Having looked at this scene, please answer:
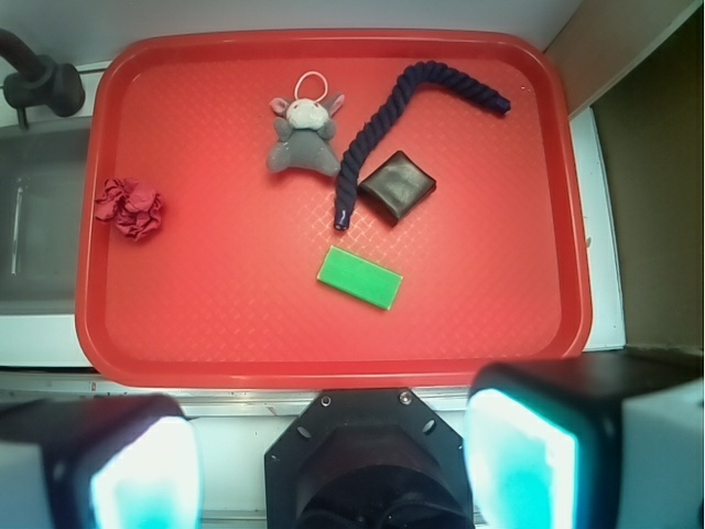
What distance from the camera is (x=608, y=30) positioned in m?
0.241

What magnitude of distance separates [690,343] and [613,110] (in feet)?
0.645

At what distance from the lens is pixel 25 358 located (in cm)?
29.0

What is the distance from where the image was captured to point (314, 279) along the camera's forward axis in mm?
290

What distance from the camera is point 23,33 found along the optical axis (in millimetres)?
274

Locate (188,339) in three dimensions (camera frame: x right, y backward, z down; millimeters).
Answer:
(-116, -286, 56)

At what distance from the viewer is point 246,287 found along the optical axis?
0.290m

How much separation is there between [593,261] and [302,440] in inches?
10.90

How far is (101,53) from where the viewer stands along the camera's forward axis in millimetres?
305

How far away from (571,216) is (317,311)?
217mm

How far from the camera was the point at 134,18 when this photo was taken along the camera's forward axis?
0.279m

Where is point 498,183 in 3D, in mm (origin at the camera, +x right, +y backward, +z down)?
(136, -297, -72)

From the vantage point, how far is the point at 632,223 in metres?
0.279

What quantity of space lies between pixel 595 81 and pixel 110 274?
16.56 inches

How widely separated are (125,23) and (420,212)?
293 millimetres

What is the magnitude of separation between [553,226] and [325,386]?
0.226m

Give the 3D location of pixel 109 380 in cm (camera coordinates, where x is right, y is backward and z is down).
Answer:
(-18.3, -28.4, 9.0)

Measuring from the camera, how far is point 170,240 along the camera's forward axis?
294 millimetres
